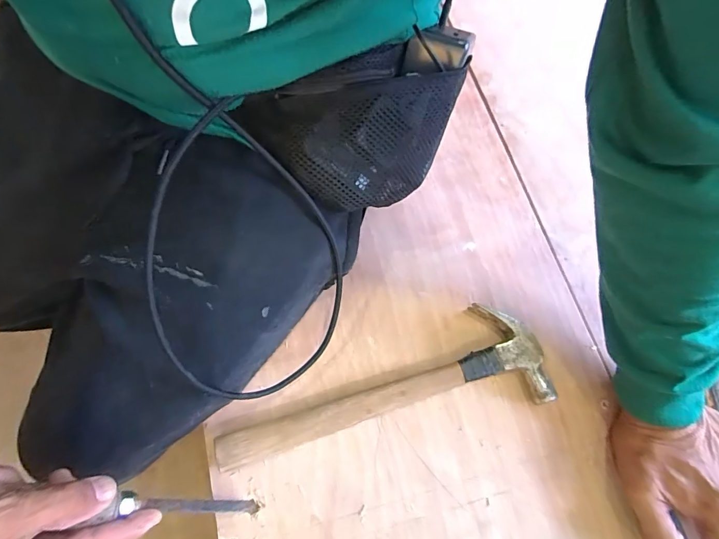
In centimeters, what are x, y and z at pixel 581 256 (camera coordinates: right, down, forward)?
(24.4, -1.4, 45.4)

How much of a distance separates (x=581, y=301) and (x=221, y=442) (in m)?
0.384

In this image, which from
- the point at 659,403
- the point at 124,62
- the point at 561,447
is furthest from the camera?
the point at 561,447

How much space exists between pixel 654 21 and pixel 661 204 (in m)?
0.108

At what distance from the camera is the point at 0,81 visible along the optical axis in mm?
352

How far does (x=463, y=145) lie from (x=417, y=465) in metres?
0.363

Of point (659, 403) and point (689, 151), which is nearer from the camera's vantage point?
point (689, 151)

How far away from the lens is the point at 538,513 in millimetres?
366

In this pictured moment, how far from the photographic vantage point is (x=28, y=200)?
35.5 cm

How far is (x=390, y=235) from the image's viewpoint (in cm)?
44.8

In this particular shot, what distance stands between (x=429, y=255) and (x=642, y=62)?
0.829 ft

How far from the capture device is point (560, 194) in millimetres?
471

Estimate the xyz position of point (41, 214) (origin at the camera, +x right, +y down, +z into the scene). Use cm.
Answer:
(-29.1, -5.0, 35.4)

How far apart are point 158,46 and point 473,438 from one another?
0.393 m

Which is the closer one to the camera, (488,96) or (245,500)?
(245,500)

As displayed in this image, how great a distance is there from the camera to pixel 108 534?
270 millimetres

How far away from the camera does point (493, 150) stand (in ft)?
1.629

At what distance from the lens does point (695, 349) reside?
315mm

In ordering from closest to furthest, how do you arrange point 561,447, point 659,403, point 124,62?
point 124,62 < point 659,403 < point 561,447

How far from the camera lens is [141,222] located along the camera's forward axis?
12.29 inches

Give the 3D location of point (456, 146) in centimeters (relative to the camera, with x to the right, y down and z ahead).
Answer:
(11.9, -15.2, 50.0)

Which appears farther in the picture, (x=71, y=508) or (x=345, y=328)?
(x=345, y=328)

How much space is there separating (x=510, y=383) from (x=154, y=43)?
39.9 cm
